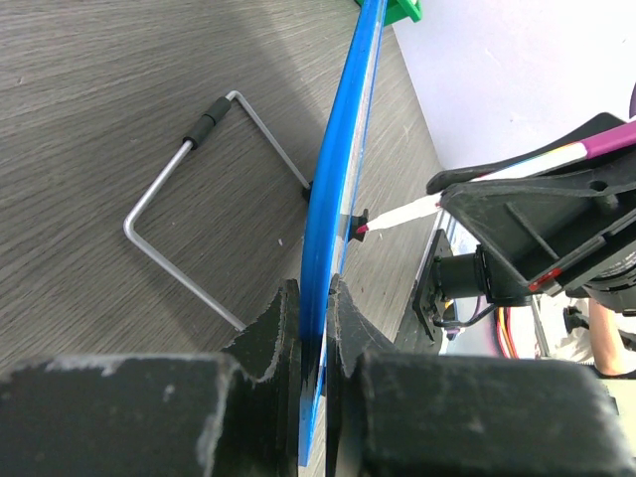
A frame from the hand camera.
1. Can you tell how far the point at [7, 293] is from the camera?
approximately 15.3cm
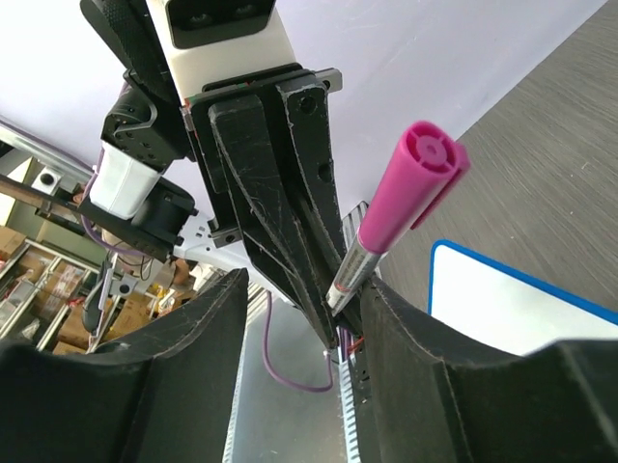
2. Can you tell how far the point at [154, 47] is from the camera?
approximately 21.5cm
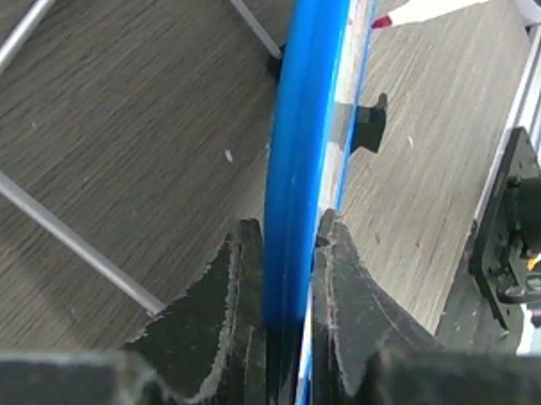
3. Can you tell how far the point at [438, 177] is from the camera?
approximately 48.1cm
